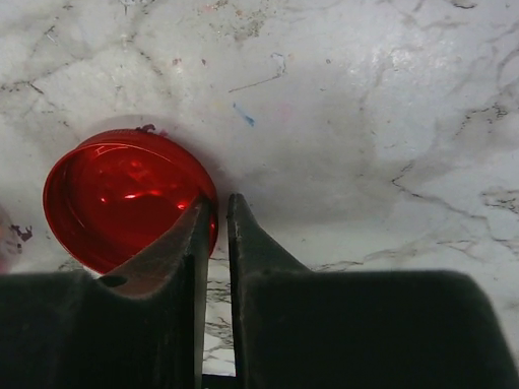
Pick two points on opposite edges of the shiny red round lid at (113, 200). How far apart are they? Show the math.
Actual span ≈ 6.5 cm
Endpoints: (45, 215), (210, 179)
Span in the image = √((210 − 45)² + (215 − 179)²) = 169 px
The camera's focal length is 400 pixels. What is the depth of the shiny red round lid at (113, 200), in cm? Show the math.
Distance = focal length × actual span ÷ span in the image = 400 × 6.5 ÷ 169 = 15.4 cm
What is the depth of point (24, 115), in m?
0.143
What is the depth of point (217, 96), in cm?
13.2
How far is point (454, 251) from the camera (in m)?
0.152
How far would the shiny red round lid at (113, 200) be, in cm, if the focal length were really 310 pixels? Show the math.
Distance = focal length × actual span ÷ span in the image = 310 × 6.5 ÷ 169 = 11.9 cm
